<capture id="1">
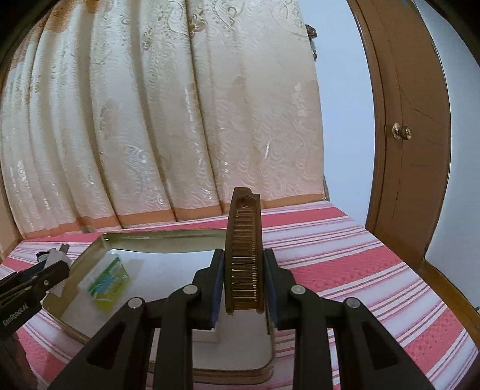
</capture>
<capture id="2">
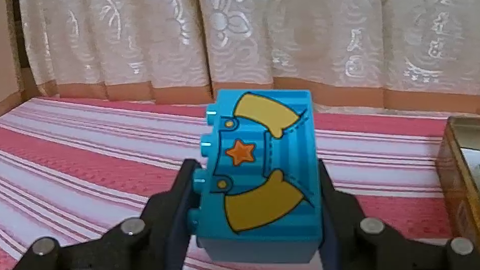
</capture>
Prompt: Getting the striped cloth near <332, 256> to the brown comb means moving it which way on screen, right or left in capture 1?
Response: left

